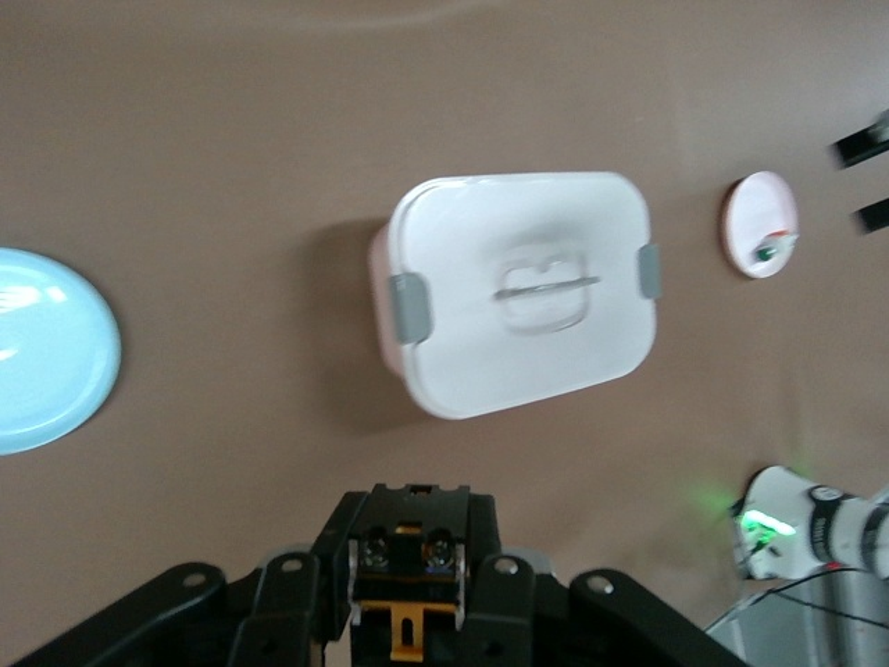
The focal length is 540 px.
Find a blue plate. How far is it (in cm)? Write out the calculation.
Location: (60, 339)
Endpoints: (60, 264), (60, 437)
Size in the image = 437 - 264 = 173 px
Actual size ≈ 16.3 cm
Distance from the camera = focal length * actual size / size in the image = 540 * 16.3 / 173 = 50.9 cm
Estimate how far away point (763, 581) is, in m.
1.045
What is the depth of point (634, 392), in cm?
85.3
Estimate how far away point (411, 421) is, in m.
0.685
